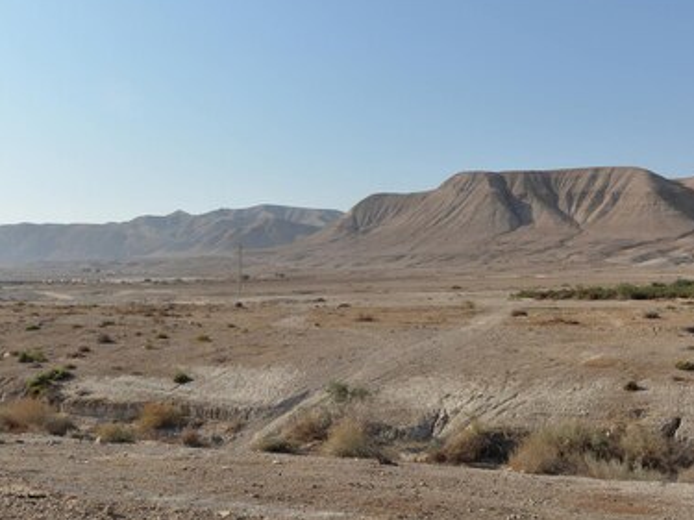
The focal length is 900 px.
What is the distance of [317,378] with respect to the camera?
2934 centimetres

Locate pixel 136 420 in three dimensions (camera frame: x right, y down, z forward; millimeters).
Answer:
(-5914, 4529, 25845)

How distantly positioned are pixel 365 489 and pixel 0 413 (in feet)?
45.0

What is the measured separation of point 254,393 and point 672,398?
12.4m

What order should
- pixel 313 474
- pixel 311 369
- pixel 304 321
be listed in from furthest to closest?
1. pixel 304 321
2. pixel 311 369
3. pixel 313 474

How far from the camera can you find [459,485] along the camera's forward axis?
1477 cm

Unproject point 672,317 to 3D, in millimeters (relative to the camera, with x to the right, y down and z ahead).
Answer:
(16902, 2992, 45994)

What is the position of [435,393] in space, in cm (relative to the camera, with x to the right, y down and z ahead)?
(256, 384, 2591)

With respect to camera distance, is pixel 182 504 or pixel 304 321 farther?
pixel 304 321

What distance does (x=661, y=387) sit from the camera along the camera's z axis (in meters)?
24.2

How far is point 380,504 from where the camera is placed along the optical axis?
12993 millimetres

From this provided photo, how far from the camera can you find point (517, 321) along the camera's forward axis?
1753 inches

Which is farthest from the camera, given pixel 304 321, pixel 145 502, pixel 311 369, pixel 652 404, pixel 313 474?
pixel 304 321

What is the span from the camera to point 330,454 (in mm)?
19448

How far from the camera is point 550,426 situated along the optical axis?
68.2ft

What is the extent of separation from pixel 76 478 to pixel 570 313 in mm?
39573

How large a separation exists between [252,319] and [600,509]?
41.7m

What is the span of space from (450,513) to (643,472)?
651 centimetres

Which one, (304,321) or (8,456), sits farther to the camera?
(304,321)

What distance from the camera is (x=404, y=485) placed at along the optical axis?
14.6 m

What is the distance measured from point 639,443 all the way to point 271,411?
10.8 metres

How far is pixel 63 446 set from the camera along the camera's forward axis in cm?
1930
